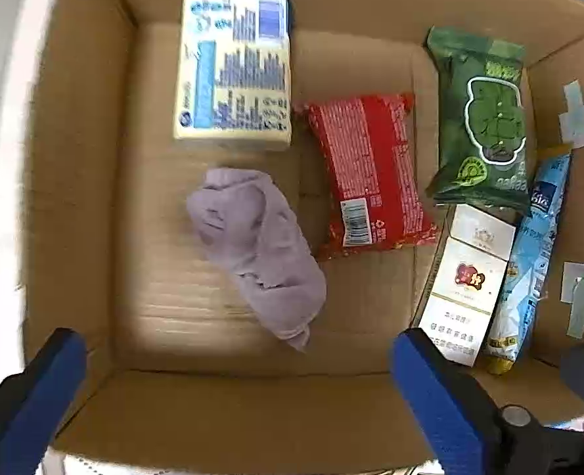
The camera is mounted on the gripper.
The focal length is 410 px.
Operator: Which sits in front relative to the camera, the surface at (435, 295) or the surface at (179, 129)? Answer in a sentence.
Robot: I'd say the surface at (179, 129).
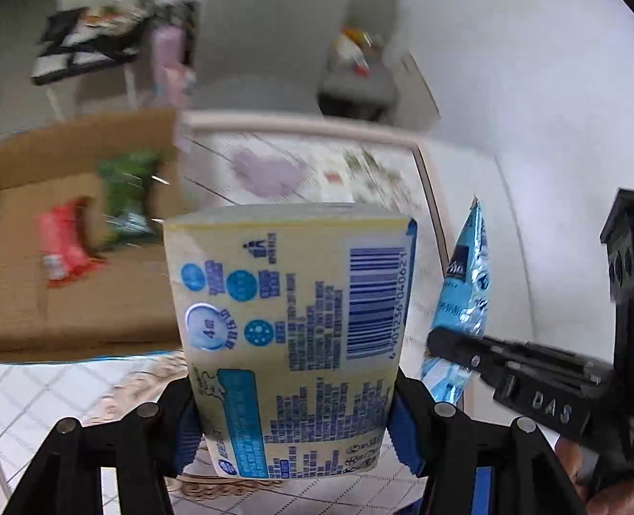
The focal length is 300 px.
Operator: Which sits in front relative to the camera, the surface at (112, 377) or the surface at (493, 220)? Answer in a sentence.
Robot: I'd say the surface at (112, 377).
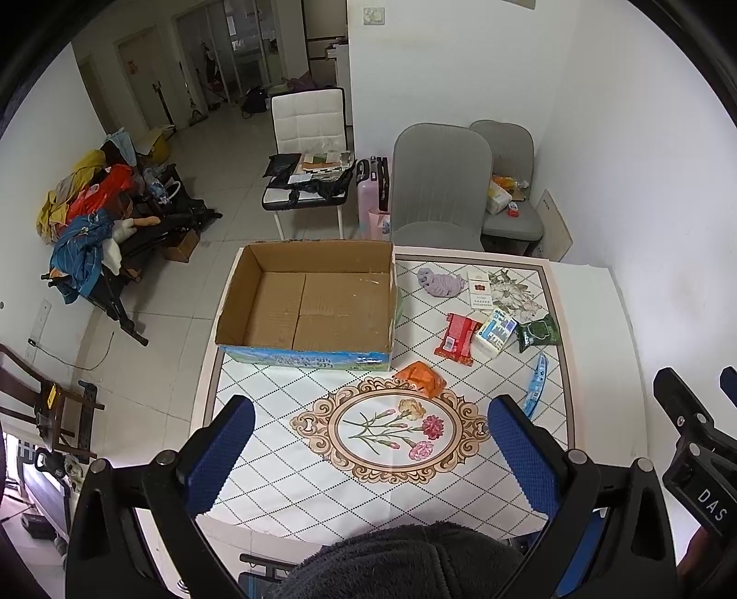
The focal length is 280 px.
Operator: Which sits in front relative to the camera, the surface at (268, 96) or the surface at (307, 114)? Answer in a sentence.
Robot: I'd say the surface at (307, 114).
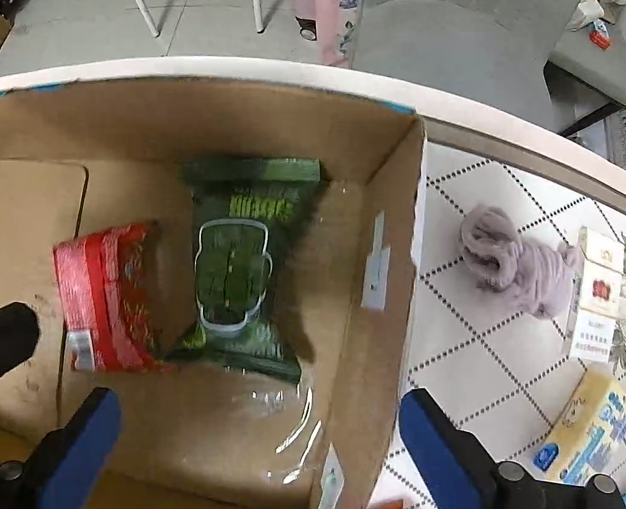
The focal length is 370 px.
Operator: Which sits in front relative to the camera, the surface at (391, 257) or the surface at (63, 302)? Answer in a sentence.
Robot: I'd say the surface at (391, 257).
